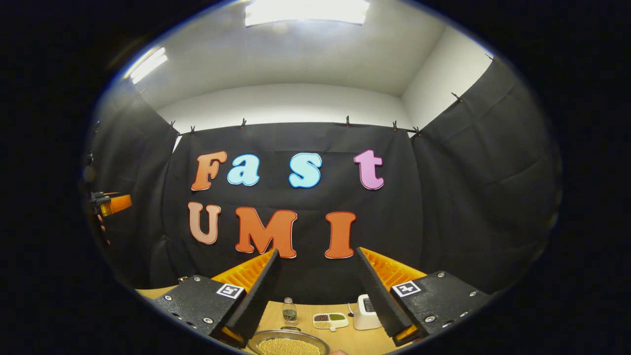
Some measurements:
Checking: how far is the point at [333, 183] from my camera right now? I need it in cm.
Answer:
In this image, the depth of the point at [333, 183] is roughly 77.5 cm.
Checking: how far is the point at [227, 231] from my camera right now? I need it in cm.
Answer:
In this image, the depth of the point at [227, 231] is roughly 69.8 cm.
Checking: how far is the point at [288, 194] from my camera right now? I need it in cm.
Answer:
In this image, the depth of the point at [288, 194] is roughly 76.3 cm.
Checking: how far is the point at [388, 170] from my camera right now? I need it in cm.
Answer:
In this image, the depth of the point at [388, 170] is roughly 79.2 cm.
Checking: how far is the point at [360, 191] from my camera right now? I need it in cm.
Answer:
In this image, the depth of the point at [360, 191] is roughly 76.1 cm.
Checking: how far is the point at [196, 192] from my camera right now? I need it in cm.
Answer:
In this image, the depth of the point at [196, 192] is roughly 76.9 cm.
